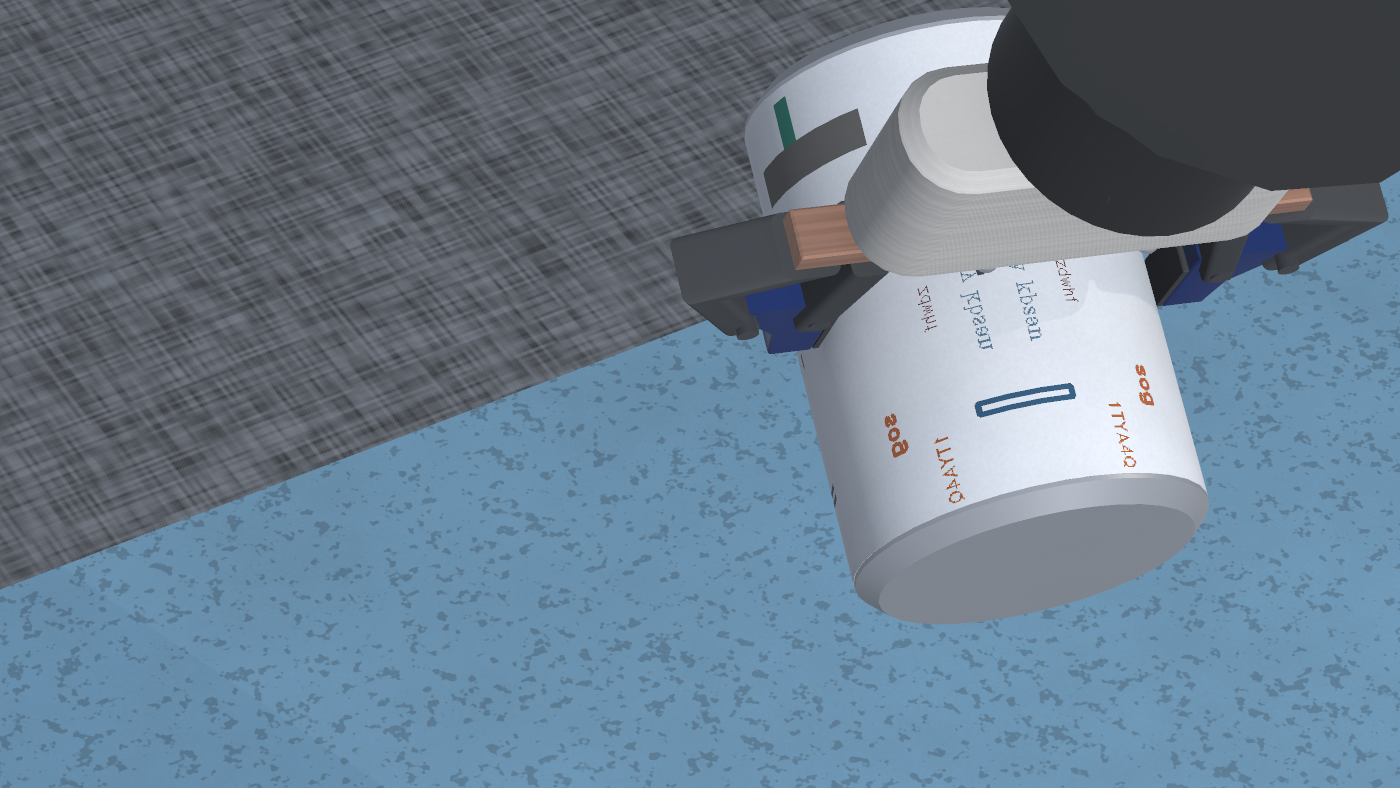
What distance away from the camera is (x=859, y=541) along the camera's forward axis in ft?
3.33

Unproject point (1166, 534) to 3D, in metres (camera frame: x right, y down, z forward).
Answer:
(0.095, 0.028, 1.026)

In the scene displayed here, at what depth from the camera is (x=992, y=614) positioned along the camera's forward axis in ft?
3.45

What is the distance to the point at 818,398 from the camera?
1.03 meters

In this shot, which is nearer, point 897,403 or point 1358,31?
point 1358,31

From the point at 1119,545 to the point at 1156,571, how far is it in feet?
0.52

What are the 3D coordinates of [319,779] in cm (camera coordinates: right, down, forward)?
(-8.5, 8.6, 112.6)

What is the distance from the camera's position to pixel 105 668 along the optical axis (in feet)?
3.78

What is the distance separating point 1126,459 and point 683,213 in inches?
59.17

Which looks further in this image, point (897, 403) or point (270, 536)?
point (270, 536)

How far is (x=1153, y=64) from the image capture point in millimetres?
835

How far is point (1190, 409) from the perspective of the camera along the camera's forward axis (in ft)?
4.02

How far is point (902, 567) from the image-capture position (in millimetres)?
1008

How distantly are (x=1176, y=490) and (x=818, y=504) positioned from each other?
200 millimetres

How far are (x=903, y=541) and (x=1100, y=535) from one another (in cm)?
4.2

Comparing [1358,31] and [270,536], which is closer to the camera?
[1358,31]

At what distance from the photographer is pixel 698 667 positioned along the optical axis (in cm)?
115.5
